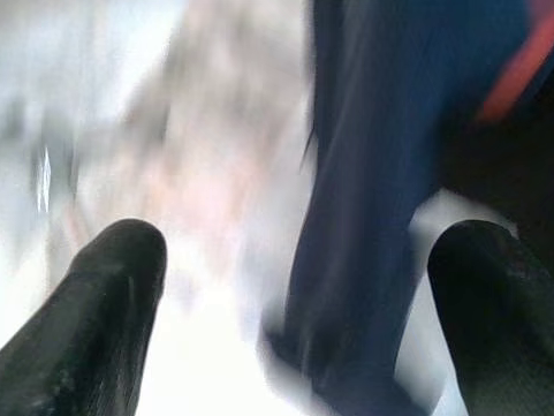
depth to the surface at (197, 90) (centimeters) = 88.3
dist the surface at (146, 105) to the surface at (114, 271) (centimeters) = 85.9
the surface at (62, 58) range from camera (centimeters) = 93.5
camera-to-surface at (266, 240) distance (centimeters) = 76.6
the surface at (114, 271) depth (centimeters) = 7.4
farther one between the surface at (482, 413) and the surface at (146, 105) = surface at (146, 105)
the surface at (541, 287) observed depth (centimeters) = 7.1
